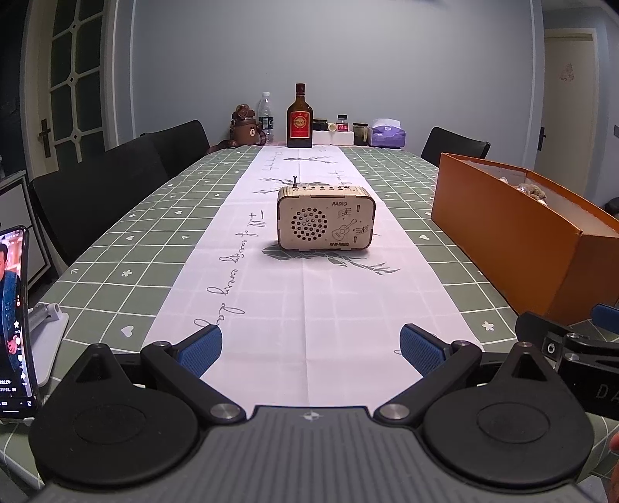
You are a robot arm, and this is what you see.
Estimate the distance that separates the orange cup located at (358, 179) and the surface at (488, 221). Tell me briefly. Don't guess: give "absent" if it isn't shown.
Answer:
absent
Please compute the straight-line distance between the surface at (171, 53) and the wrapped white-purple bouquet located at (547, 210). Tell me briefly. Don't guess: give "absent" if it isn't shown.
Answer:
absent
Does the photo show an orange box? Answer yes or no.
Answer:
Yes.
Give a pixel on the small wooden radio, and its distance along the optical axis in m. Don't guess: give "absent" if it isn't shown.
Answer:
(325, 219), 0.333m
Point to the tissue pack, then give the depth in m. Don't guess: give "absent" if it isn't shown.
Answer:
(387, 134), 1.101m
